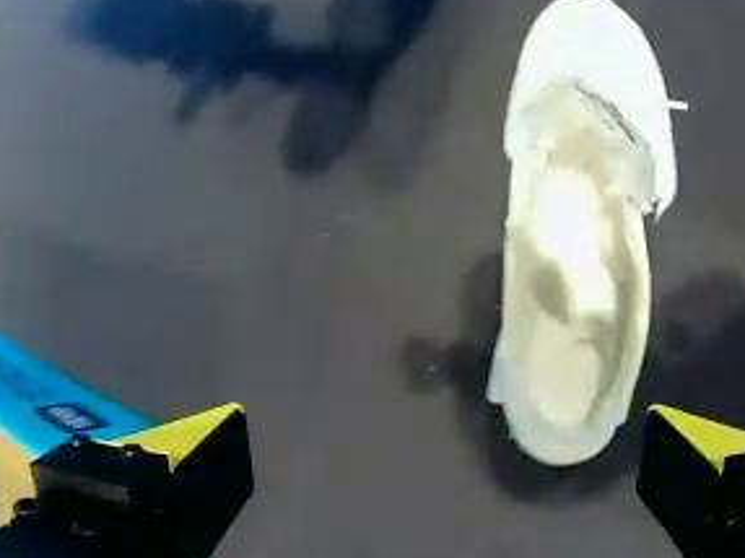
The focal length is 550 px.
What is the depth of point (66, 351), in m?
0.436
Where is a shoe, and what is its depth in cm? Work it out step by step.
Position in the image: (572, 234)
Endpoints: (505, 225), (645, 235)
Span in the image = sqrt((645 - 505)**2 + (235 - 225)**2) = 140 px
Real span ~ 6.9 cm
Depth = focal length * real span / span in the image = 550 * 6.9 / 140 = 27.1 cm
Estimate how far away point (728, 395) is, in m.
0.318
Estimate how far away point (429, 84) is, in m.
0.399
